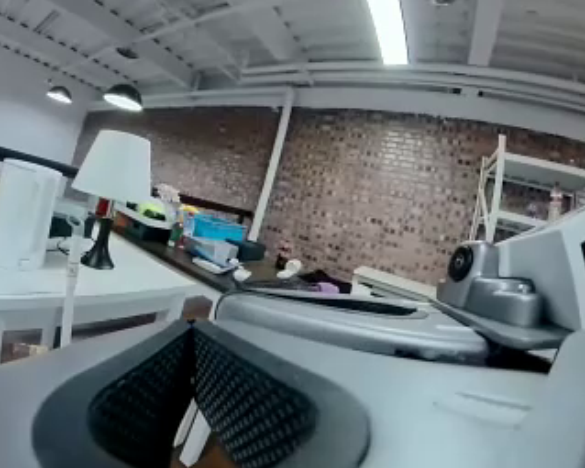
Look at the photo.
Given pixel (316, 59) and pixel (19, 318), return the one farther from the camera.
Pixel (316, 59).
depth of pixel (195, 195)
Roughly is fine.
Approx. 3.7 metres.
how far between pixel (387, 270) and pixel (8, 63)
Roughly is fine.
Approx. 6.6 metres.
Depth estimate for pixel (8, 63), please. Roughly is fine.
Approx. 2.5 metres.
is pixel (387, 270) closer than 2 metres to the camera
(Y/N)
N.
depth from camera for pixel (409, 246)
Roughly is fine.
Approx. 2.8 metres.
